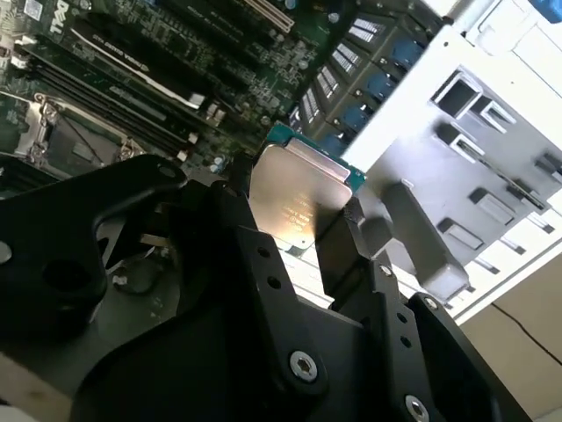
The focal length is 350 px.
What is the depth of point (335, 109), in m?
0.20
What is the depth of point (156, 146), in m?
0.33
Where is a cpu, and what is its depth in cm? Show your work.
Pixel: (297, 198)
Edge pixels: (255, 157), (332, 217)
Apparent span = √((332 - 255)² + (217 - 157)²) = 98 px
Actual span ≈ 4.2 cm
Depth = focal length · actual span / apparent span = 350 · 4.2 / 98 = 15.0 cm
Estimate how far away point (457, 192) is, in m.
0.38
